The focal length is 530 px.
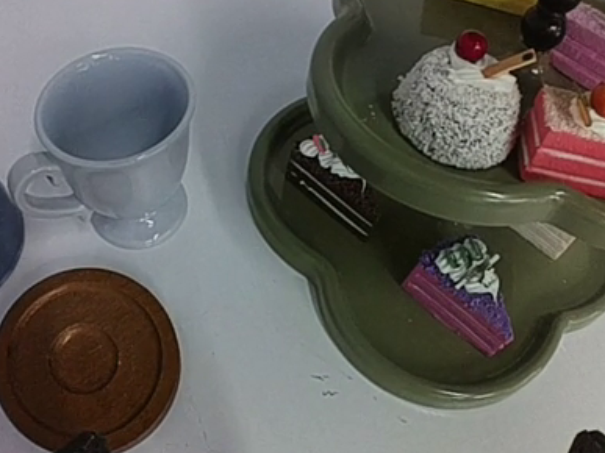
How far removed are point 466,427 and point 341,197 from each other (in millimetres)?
159

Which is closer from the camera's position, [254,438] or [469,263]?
[254,438]

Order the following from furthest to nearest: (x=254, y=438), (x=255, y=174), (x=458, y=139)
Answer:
(x=255, y=174)
(x=254, y=438)
(x=458, y=139)

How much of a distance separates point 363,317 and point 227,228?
10.3 cm

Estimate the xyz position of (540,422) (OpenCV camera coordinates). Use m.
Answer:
(0.143, 0.122, 0.287)

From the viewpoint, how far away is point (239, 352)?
0.30 metres

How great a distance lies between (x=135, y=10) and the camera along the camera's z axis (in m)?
0.45

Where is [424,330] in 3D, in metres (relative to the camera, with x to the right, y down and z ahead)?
(0.072, 0.063, 0.309)

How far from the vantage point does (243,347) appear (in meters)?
0.30

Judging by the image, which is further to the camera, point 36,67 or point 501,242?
point 36,67

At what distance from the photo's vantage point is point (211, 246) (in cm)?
33.0

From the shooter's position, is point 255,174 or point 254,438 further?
point 255,174

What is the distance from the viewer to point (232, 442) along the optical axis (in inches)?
10.53

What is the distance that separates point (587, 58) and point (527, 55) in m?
0.08

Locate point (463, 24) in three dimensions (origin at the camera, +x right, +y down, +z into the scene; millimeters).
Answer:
(89, -113, 273)

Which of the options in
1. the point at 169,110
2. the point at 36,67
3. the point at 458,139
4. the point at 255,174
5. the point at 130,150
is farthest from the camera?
the point at 36,67

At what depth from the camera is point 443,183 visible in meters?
0.19

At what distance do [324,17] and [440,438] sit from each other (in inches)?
14.81

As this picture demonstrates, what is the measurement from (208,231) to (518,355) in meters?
0.21

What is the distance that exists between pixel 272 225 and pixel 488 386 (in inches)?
6.38

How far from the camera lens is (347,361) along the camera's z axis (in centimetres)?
29.9

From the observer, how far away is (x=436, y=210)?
0.643ft

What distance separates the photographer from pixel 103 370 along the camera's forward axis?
27.3 cm
